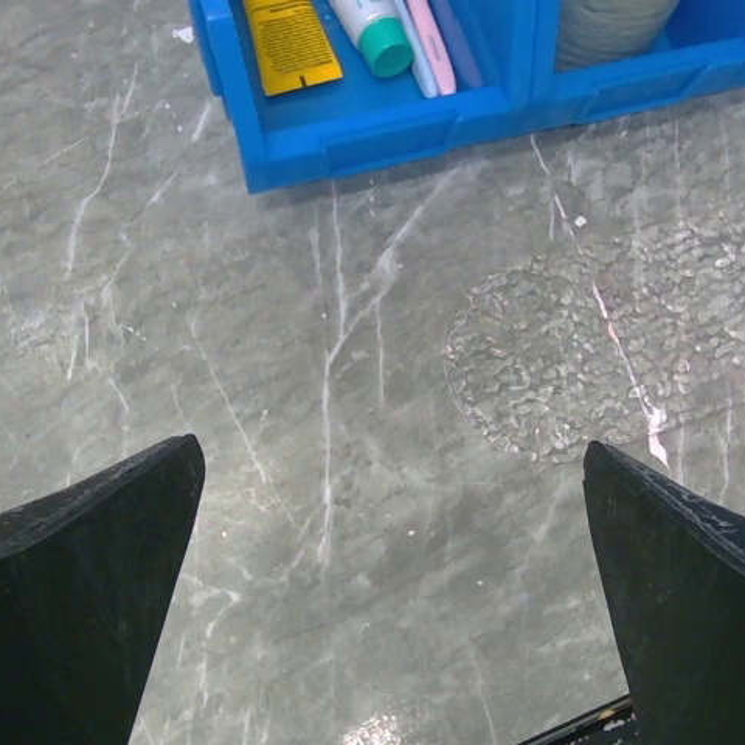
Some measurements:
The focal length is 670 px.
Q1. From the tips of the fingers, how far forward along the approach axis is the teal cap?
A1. Around 0.299 metres

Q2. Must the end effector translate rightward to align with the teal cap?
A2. No

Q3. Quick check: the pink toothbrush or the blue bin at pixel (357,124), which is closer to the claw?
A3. The blue bin

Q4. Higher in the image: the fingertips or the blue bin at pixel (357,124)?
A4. The blue bin at pixel (357,124)

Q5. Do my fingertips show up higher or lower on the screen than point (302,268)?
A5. Lower

